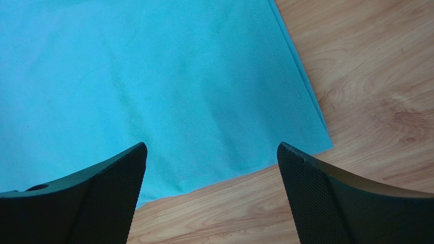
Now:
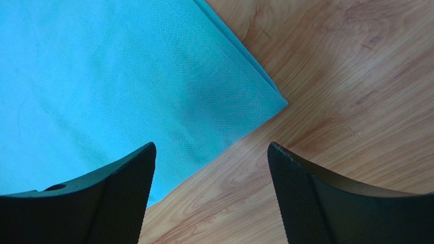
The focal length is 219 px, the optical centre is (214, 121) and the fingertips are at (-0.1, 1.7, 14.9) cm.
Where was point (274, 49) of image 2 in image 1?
[335, 120]
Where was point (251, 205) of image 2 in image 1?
[269, 233]
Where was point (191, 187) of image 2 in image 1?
[220, 202]
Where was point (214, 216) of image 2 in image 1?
[230, 233]
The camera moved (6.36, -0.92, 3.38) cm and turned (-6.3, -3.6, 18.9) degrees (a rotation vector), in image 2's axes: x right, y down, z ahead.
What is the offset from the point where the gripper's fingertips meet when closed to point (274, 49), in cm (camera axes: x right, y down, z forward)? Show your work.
In image 1: (335, 120)
Lens distortion: small
Without the rotation = (335, 120) rotated by (6.3, 3.6, -18.9) degrees = (344, 52)
Shift in x = 344 - 274 = 70 px
Pixels from centre = 344 - 214 = 130 px
Depth = (focal length · move right - pixels from centre · move ahead) / shift = (219 · 6.36 - 130 · 3.38) / 70 = (1392.84 - 439.4) / 70 = 953.44 / 70 = 13.6 cm
Right of the camera = (x - centre x) · depth / focal length = (274 - 214) · 13.6 / 219 = 3.7 cm
Down from the camera = (y - centre y) · depth / focal length = (49 - 121) · 13.6 / 219 = -4.5 cm
From the fingertips = (right, down, depth) - fingertips = (3.7, -4.5, 13.6) - (-0.1, 1.7, 14.9) = (3.8, -6.2, -1.3) cm
Would the fingertips close on that exact spot? no
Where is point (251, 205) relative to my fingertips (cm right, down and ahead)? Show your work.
In image 1: (269, 233)
Lens distortion: small
Without the rotation = (269, 233) rotated by (6.3, 3.6, -18.9) degrees = (310, 182)
Shift in x = 310 - 251 = 59 px
Pixels from centre = 310 - 214 = 96 px
Depth = (focal length · move right - pixels from centre · move ahead) / shift = (219 · 6.36 - 96 · 3.38) / 59 = (1392.84 - 324.48) / 59 = 1068.36 / 59 = 18.1 cm
Right of the camera = (x - centre x) · depth / focal length = (251 - 214) · 18.1 / 219 = 3.1 cm
Down from the camera = (y - centre y) · depth / focal length = (205 - 121) · 18.1 / 219 = 6.9 cm
From the fingertips = (right, down, depth) - fingertips = (3.1, 6.9, 18.1) - (-0.1, 1.7, 14.9) = (3.2, 5.2, 3.2) cm
Would the fingertips close on that exact spot? no
